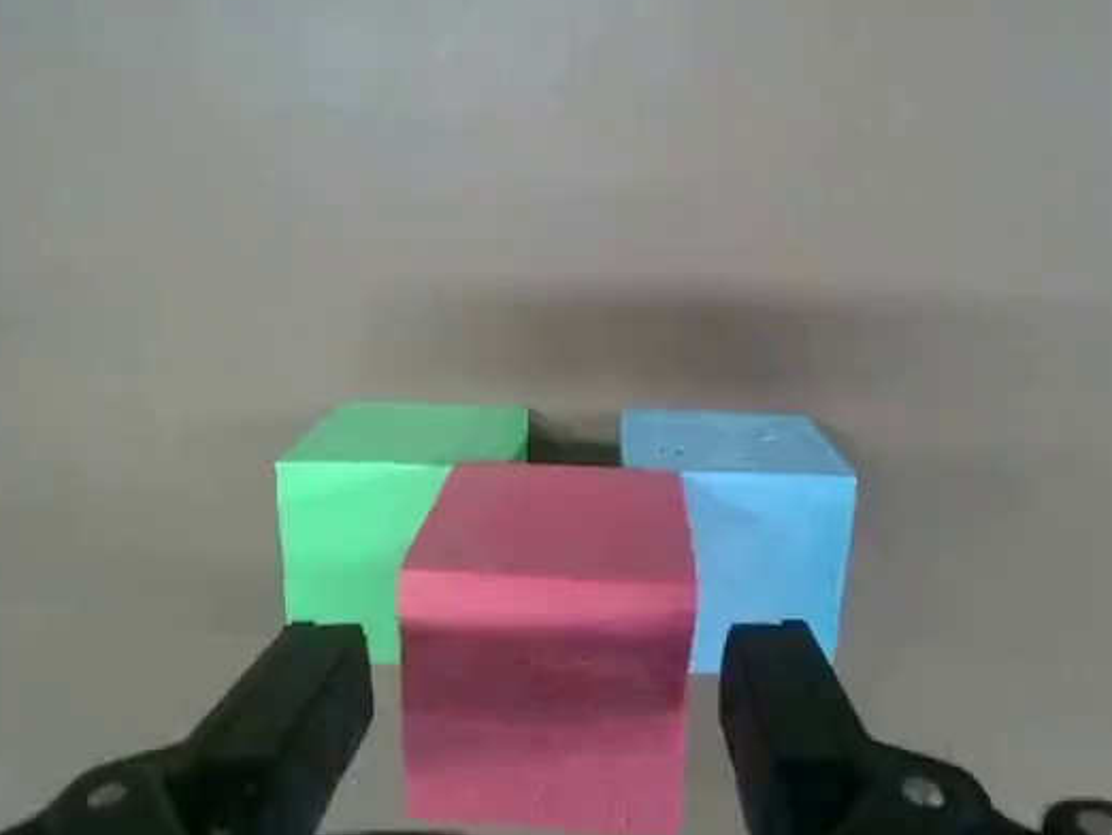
Looking at a see-through print of this image from the printed side, is the small light sky-blue foam cube at (772,490) to the right or left of the green block at (358,482)?
Right
In a horizontally flipped copy of this photo, which side would the small light sky-blue foam cube at (772,490) be on compared with the green block at (358,482), left or right?
Left
